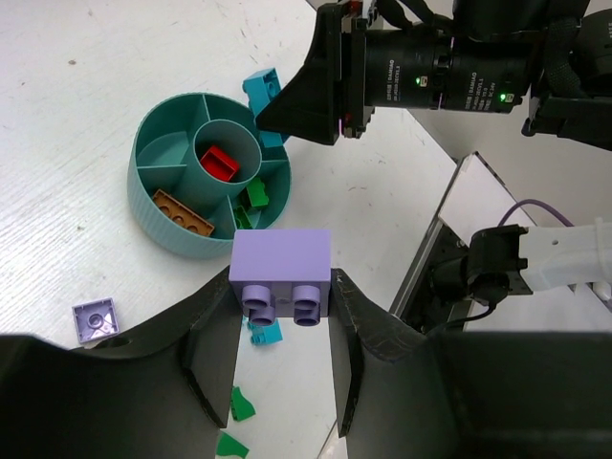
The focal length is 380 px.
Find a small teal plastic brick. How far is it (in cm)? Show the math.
Pixel: (264, 335)
Opposite edges: (252, 334), (280, 330)
Apparent span = √((280 − 252)² + (334 − 330)²) = 28 px
Real span ≈ 3.1 cm
Distance = focal length × real span / apparent span = 380 × 3.1 / 28 = 42.1 cm
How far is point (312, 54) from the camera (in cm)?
27.3
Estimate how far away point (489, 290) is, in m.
0.46
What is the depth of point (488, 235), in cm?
47.5
